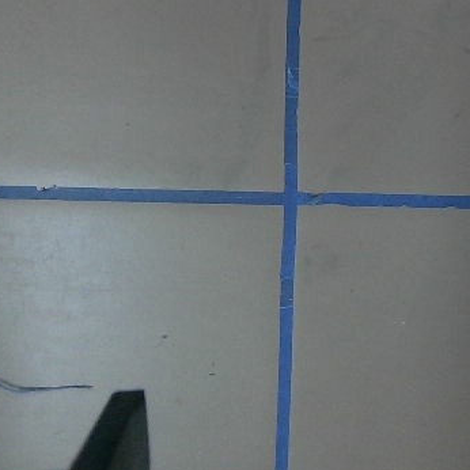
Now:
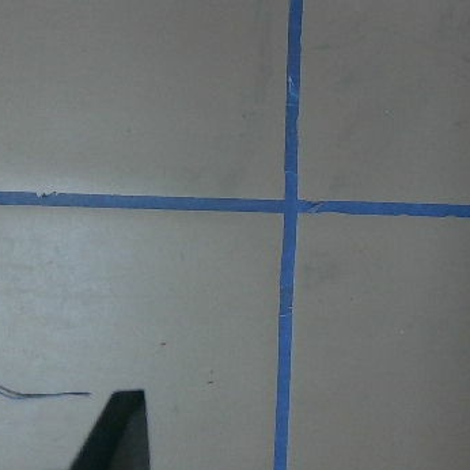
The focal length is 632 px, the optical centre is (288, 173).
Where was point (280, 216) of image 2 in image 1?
[280, 208]
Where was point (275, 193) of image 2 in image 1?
[275, 185]
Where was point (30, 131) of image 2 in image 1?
[29, 125]
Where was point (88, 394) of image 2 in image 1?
[90, 387]
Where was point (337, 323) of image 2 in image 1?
[338, 315]
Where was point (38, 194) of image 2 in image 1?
[38, 188]
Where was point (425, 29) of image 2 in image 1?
[424, 20]
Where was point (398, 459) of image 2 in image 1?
[400, 450]
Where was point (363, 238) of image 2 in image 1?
[363, 230]
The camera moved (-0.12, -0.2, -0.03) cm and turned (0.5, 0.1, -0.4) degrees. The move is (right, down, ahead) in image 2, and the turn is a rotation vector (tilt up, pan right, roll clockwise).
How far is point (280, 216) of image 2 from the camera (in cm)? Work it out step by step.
In image 1: (280, 208)
Lens distortion: small
Without the rotation = (280, 208) rotated by (-0.5, -0.1, 0.4) degrees = (279, 213)
Shift in y = 213 - 216 = -3 px, too small to triangulate
Estimated depth: about 48.0 cm
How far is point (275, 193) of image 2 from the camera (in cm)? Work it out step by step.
In image 1: (275, 185)
Lens distortion: small
Without the rotation = (275, 185) rotated by (-0.5, -0.1, 0.4) degrees = (274, 190)
Shift in y = 190 - 193 = -3 px, too small to triangulate
Estimated depth: about 47.8 cm
